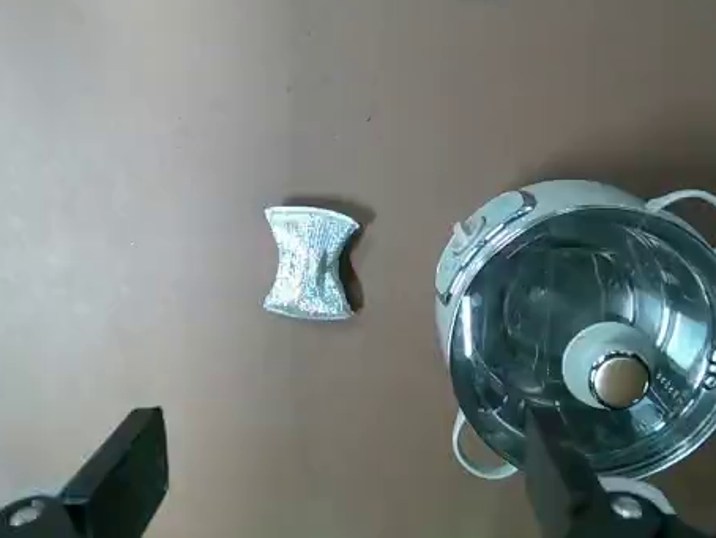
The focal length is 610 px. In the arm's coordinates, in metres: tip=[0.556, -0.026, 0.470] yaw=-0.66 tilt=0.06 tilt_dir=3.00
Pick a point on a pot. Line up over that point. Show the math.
Pot: at (596, 347)
Going straight down, the gripper lands at: (401, 187)
Offset right in the image ≈ 0.147 m
Offset up in the image ≈ -0.097 m
Image right, in the arm's axes = (cos(yaw), sin(yaw)) = (cos(-0.66), sin(-0.66)) = (0.790, -0.613)
Image up, in the arm's axes = (-sin(yaw), cos(yaw)) = (0.613, 0.790)
Move = offset right × image right + offset up × image up = 0.147 × (0.790, -0.613) + (-0.097) × (0.613, 0.790) = (0.057, -0.167) m
Goal = tip + move = (0.556, -0.026) + (0.057, -0.167) = (0.613, -0.193) m
Length of the move = √(0.057² + (-0.167)²) = 0.176 m
Lined up before moving (within 0.02 m)? 0.176 ≥ 0.02, so no
